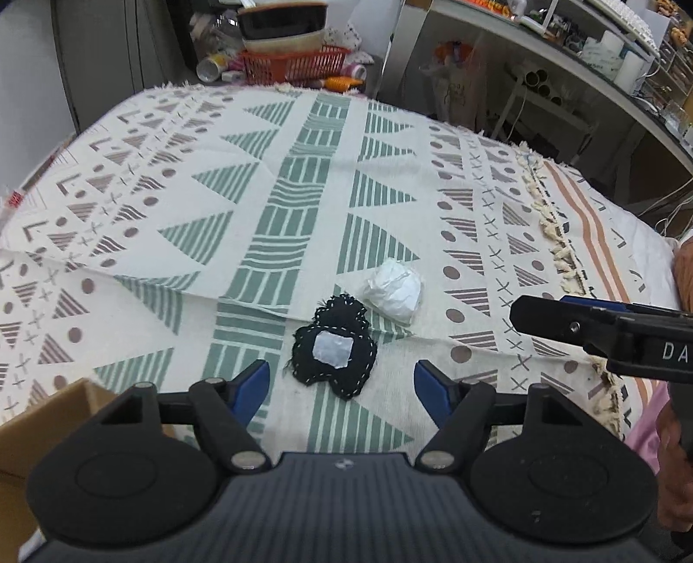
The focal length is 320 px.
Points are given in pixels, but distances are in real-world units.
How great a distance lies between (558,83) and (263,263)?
0.92 m

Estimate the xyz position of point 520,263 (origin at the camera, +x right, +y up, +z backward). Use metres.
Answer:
(0.196, 0.029, -0.318)

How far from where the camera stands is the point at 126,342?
0.21 meters

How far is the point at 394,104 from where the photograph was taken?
2.113 feet

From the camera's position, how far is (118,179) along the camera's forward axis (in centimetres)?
31.1

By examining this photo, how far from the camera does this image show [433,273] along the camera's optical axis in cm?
28.1

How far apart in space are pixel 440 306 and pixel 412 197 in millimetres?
134

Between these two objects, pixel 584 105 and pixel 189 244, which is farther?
pixel 584 105

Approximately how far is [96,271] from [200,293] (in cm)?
11.5

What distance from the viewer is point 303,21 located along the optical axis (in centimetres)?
39.5

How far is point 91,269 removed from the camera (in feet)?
0.75

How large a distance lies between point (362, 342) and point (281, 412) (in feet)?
0.24

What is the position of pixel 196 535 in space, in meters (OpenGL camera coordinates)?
(-0.024, -0.040, -0.037)

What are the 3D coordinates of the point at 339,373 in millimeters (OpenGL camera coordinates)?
(-2, -55, -208)

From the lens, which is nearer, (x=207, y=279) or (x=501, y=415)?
(x=501, y=415)

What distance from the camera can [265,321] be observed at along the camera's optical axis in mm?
231

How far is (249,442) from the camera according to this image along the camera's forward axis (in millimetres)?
66

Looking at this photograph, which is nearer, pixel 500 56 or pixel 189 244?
pixel 189 244

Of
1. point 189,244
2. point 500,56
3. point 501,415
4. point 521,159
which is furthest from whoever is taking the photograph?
point 500,56

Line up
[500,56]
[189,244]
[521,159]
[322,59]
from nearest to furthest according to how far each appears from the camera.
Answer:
[189,244] → [521,159] → [322,59] → [500,56]

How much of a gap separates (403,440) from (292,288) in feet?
0.46

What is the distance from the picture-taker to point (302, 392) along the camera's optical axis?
0.695 ft

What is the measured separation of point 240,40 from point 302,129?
1.251 feet
